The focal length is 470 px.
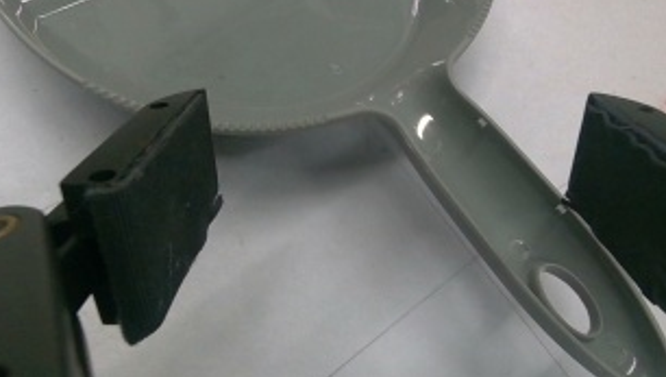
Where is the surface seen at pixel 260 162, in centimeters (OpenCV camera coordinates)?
(-2.5, -0.9, 16.4)

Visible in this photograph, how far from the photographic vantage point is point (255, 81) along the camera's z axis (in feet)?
0.570

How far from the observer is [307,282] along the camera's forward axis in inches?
5.93

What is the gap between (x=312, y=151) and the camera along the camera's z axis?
0.167 meters

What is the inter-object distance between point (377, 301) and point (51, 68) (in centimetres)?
13.7

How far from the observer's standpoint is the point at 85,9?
0.581 ft

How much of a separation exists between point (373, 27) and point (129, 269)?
144mm

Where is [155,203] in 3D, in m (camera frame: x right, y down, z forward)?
(-0.028, 0.002, 0.078)

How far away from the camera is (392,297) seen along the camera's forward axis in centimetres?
15.1

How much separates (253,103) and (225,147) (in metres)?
0.019

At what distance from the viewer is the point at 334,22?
186 millimetres

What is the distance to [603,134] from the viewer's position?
0.289 ft

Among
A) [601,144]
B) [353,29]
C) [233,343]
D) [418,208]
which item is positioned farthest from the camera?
[353,29]

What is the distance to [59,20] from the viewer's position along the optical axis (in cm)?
17.4

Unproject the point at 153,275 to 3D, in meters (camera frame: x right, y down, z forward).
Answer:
(-0.029, 0.014, 0.078)

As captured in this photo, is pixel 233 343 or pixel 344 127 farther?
pixel 344 127

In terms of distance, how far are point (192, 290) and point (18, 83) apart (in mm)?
94

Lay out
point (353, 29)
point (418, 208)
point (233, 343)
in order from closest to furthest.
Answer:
point (233, 343), point (418, 208), point (353, 29)

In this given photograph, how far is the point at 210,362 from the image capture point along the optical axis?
13.8 cm

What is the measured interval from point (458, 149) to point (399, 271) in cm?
4.5

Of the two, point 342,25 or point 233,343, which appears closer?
point 233,343

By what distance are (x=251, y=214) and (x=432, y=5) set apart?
4.52 inches

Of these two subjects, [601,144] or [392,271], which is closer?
[601,144]
